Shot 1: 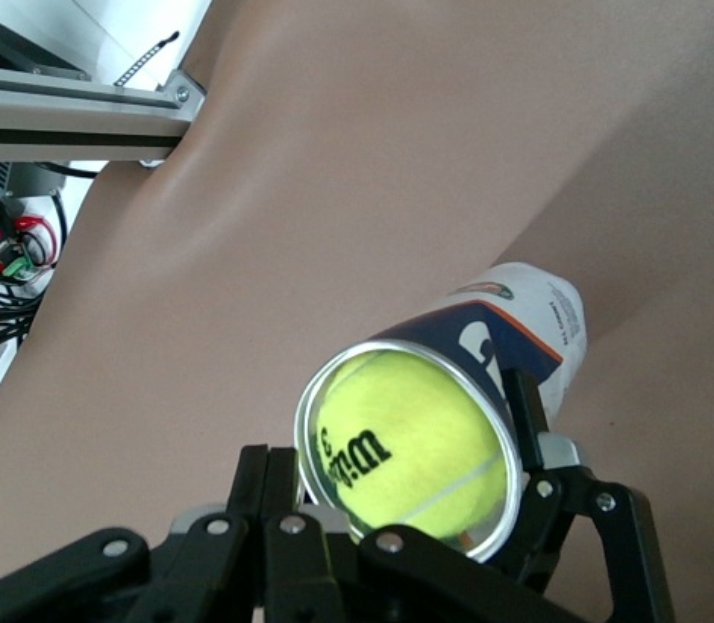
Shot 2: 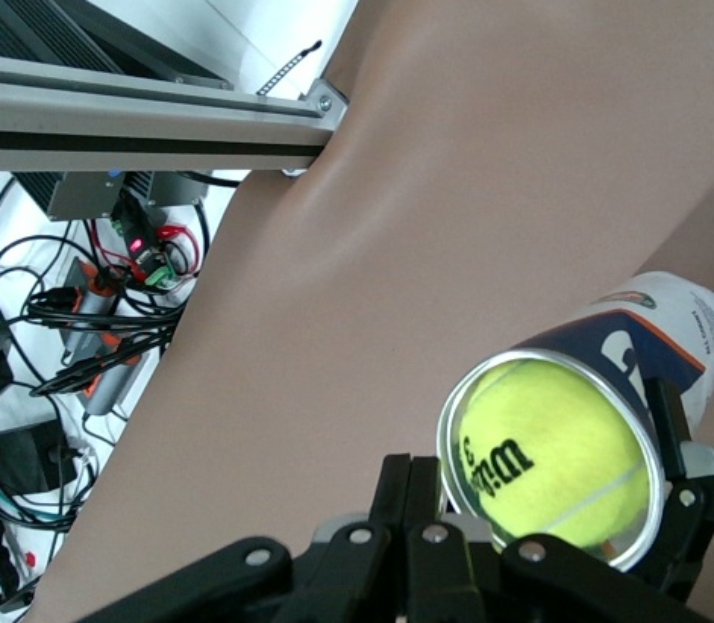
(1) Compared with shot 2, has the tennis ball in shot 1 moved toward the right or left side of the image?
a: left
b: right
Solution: a
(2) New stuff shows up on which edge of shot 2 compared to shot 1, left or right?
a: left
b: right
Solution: a
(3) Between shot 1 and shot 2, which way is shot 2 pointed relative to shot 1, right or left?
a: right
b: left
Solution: b
